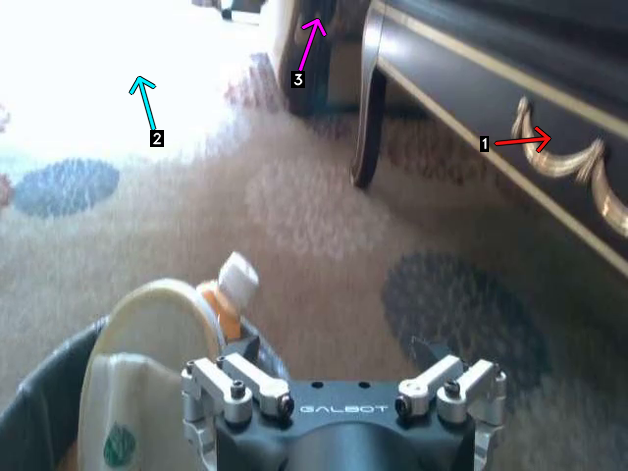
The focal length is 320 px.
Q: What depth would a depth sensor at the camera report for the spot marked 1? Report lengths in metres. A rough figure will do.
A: The spot marked 1 lies at roughly 0.4 metres from the camera.
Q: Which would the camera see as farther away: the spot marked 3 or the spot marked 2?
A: Checking the spot marked 3 against the spot marked 2, the farther from the camera turns out to be the spot marked 2.
